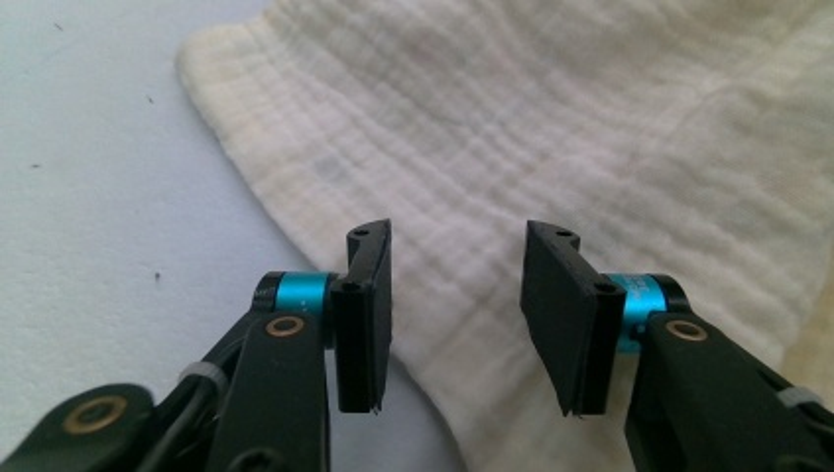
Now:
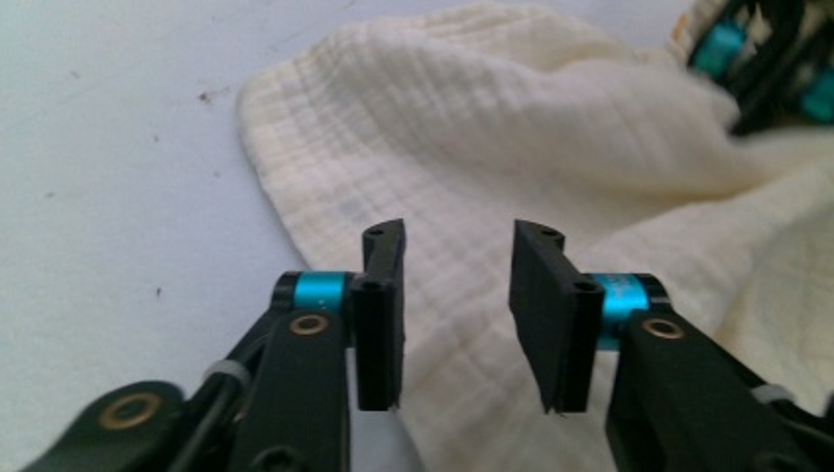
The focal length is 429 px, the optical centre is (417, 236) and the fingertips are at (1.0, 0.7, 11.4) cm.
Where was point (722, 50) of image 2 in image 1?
out of view
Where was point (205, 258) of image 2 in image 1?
[207, 238]
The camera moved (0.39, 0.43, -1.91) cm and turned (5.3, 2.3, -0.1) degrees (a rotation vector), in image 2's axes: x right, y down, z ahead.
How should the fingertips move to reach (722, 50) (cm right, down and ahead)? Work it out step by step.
In image 1: out of view, so can't triangulate
Estimated depth ≈ 12.1 cm
Right of the camera = (x - centre x) * depth / focal length = (722 - 417) * 12.1 / 429 = 8.6 cm
Down from the camera = (y - centre y) * depth / focal length = (50 - 236) * 12.1 / 429 = -5.2 cm
Offset = (right, down, depth) - fingertips = (8.6, -5.2, 12.1) - (1.0, 0.7, 11.4) = (7.6, -5.9, 0.7) cm
Between the fingers? no
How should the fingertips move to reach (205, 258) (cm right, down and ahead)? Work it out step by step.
In image 1: (207, 238)
Lens distortion: small
Without the rotation = (207, 238) rotated by (-5.3, -2.3, 0.1) degrees = (184, 278)
Parallax in x = 184 - 205 = -21 px
Pixels from centre = 184 - 417 = -233 px
Depth = (focal length * move right - pixels from centre * move ahead) / parallax = (429 * 0.39 - (-233) * (-1.91)) / (-21) = (167.31 - 445.03) / (-21) = -277.72 / (-21) = 13.2 cm
Right of the camera = (x - centre x) * depth / focal length = (205 - 417) * 13.2 / 429 = -6.5 cm
Down from the camera = (y - centre y) * depth / focal length = (258 - 236) * 13.2 / 429 = 0.7 cm
Offset = (right, down, depth) - fingertips = (-6.5, 0.7, 13.2) - (1.0, 0.7, 11.4) = (-7.5, 0.0, 1.8) cm
Between the fingers? no
